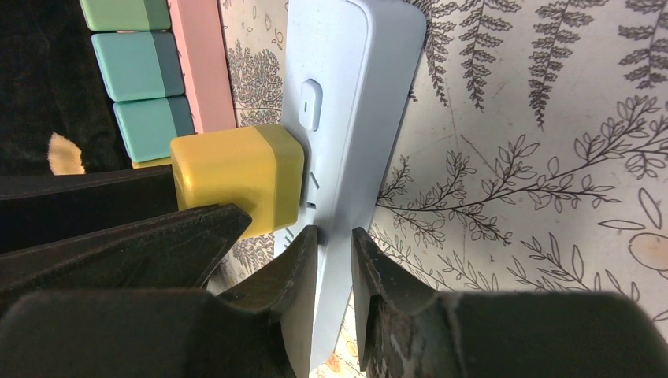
Suppose the yellow block at pixel <237, 165> stays put and the power strip gets nudged toward it. Seen from the camera, does the power strip slide right or left? Left
To bring the power strip toward the yellow block at pixel <237, 165>, should the gripper drag it rightward in the image? No
If y counts upward from the bottom of the image, does min(y of the yellow block at pixel <237, 165>, y of the power strip) equal the y of the yellow block at pixel <237, 165>? Yes
If this photo were flipped upside down, would the yellow block at pixel <237, 165> appear above the power strip? Yes
